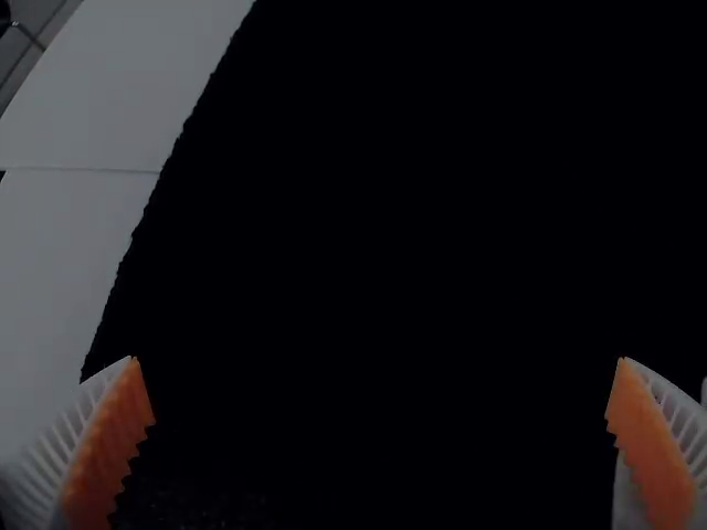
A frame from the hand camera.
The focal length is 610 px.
Along the optical axis, what's the offset from point column 63, row 341 to point column 135, row 38? A rough figure will do. Write numbers in words. Twelve centimetres.
distance camera point column 143, row 419
A rough figure will do. Write numbers in words. Twelve centimetres.
How far does point column 27, row 414 sit from point column 81, row 156? A rough figure will do. Write numbers in words. Seventeen centimetres.
Tell me the distance from the camera to point column 48, row 481. A rough figure will do. Write numbers in words. Eight centimetres.
What is the true 3D distance from point column 63, row 341 to point column 48, row 481? A rough figure will do. Write numbers in words. Twenty-two centimetres.
